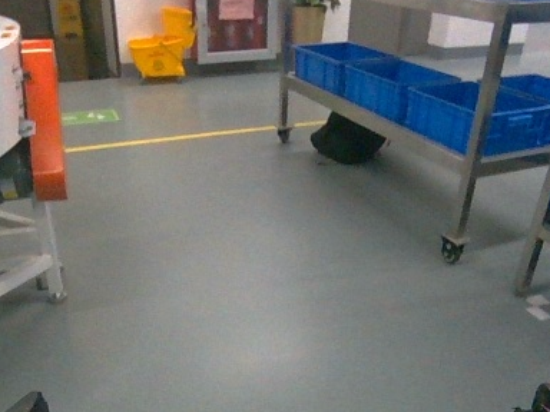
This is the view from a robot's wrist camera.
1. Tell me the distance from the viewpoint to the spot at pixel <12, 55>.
Approximately 146.2 centimeters.
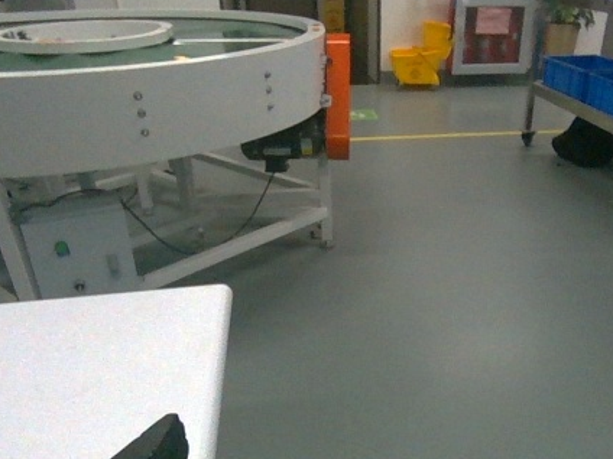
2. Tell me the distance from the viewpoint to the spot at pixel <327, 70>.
Approximately 208.3 centimeters.
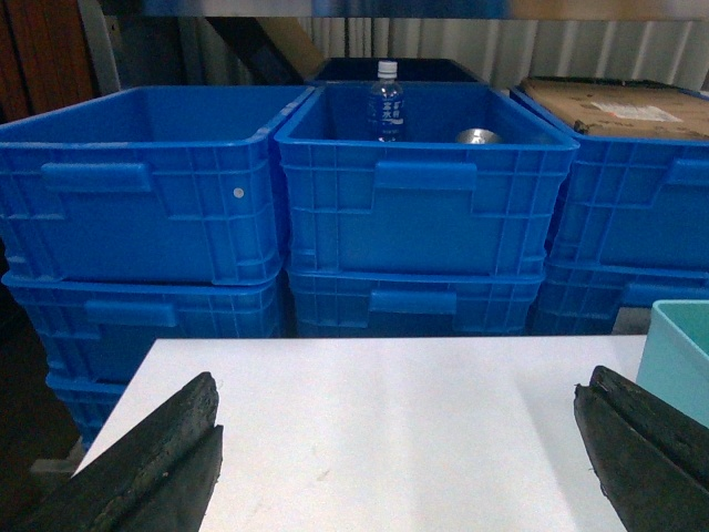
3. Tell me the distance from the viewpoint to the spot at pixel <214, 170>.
Approximately 43.4 centimeters.
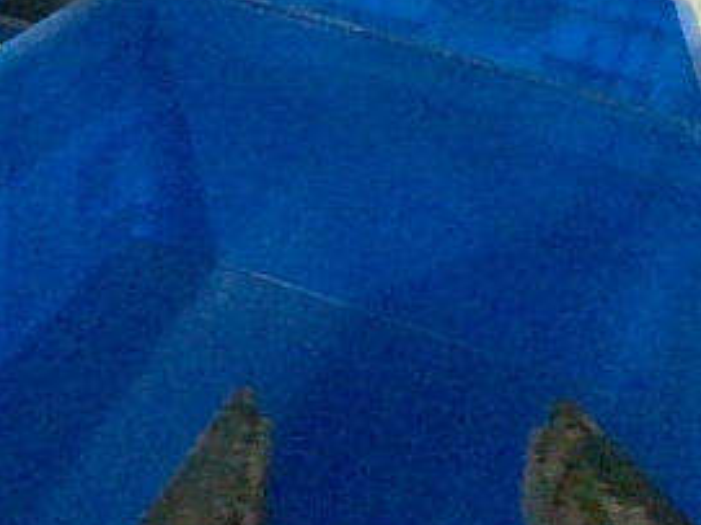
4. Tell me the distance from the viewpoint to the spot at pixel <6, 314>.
Approximately 48.6 centimeters.
